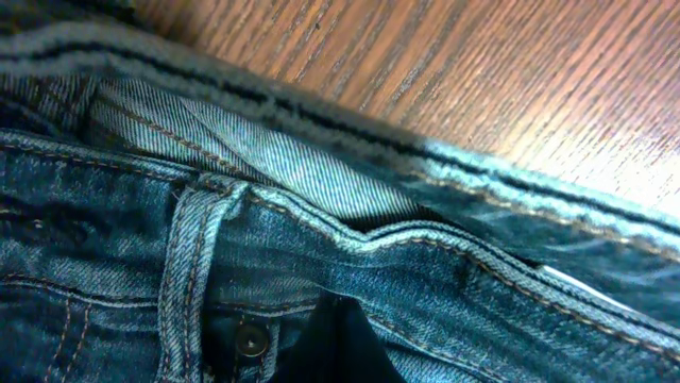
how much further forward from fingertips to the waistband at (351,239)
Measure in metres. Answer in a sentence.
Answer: Depth-wise, along the approach, the waistband at (351,239) lies in front of the fingers by 0.008m.
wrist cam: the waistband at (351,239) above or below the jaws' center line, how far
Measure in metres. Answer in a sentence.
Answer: The up/down move of the end effector in its own frame that lines it up with the waistband at (351,239) is 0.020m up.
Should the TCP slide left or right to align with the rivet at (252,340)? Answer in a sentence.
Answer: The rivet at (252,340) is positioned to the gripper's left.
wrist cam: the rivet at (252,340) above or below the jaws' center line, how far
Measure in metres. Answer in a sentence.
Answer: The gripper-frame vertical offset from the gripper line to the rivet at (252,340) comes out to 0.012m down.
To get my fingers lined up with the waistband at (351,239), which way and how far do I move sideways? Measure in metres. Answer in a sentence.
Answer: Taken left-right from the claw, the waistband at (351,239) is located 0.004m right.
